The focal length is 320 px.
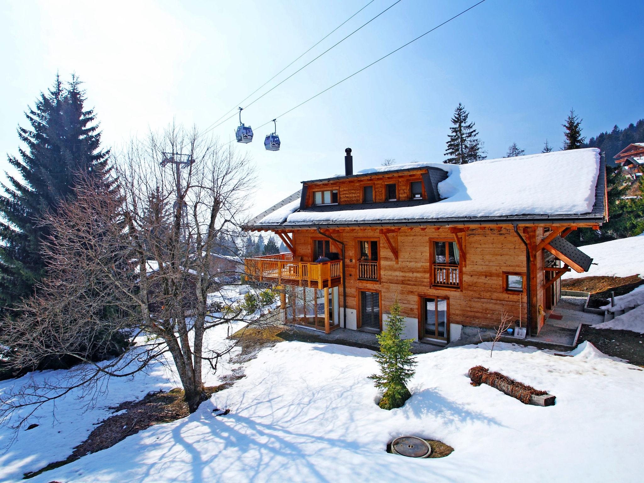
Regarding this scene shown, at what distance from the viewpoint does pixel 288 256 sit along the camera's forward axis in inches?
782

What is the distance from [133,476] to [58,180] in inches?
607

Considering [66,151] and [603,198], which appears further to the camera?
[66,151]

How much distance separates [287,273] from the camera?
1638 centimetres

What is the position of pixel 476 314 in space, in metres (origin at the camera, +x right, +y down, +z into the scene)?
(5.92, 2.78, 12.20)

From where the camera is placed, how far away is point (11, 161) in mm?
15531

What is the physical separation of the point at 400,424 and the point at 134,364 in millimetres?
13254

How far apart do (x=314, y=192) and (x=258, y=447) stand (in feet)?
43.9

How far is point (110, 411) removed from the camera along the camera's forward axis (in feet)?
35.4

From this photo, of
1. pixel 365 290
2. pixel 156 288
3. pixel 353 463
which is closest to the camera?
pixel 353 463

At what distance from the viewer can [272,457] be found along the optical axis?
618 cm

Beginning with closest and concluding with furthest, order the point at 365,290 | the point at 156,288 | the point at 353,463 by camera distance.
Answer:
the point at 353,463 < the point at 156,288 < the point at 365,290

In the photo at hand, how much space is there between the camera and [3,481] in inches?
295

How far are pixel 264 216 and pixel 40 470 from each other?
13178 millimetres

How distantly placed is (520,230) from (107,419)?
1499 centimetres

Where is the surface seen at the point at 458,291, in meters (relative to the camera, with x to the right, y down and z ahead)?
(5.38, 1.97, 12.53)

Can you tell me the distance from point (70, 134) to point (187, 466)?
59.5 ft

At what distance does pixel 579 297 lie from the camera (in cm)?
1805

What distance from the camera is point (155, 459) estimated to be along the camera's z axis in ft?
22.7

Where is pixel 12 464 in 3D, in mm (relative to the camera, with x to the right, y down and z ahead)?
(-7951, 5728, 8203)

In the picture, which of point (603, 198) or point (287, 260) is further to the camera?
point (287, 260)

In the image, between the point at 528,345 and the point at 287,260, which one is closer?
the point at 528,345

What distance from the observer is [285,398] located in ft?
30.9
